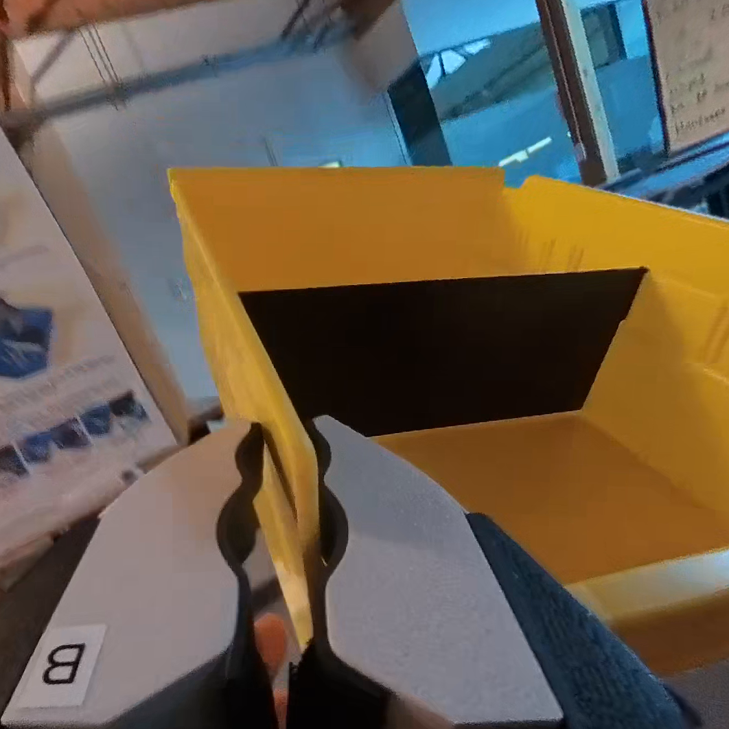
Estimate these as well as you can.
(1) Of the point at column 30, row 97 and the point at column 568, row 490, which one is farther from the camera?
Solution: the point at column 30, row 97
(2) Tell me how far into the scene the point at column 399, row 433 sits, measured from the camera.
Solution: 26.6 centimeters
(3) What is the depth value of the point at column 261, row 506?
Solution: 16.6 centimeters
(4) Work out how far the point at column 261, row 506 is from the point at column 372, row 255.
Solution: 21.5 centimeters
